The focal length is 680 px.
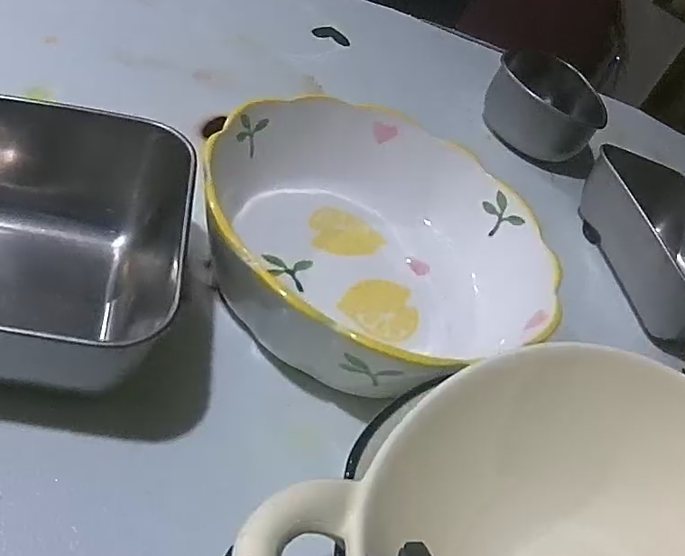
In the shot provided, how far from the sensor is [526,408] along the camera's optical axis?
192 millimetres

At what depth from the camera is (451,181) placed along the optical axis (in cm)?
30.7

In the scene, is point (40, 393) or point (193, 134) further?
point (193, 134)

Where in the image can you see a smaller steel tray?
(683, 252)

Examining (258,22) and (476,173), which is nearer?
(476,173)

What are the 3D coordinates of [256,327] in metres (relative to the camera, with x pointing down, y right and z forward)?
(0.016, -0.029, 0.228)

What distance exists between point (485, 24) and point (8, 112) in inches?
72.91

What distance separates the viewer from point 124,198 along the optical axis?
0.798 feet

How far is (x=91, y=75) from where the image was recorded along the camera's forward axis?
326mm

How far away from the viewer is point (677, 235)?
42.2 centimetres

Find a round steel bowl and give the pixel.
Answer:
(548, 103)

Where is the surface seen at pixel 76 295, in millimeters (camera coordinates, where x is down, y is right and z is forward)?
(4, -93, 226)

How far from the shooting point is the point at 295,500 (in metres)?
0.134

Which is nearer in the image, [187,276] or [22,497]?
[22,497]

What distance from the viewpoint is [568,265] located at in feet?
1.190

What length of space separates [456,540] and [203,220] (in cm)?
16.3

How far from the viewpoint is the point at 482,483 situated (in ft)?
0.607

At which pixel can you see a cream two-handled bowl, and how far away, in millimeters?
[584, 505], 200 millimeters

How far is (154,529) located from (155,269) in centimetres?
8.7

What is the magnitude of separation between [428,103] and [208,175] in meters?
0.249

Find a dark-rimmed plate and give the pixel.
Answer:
(376,437)
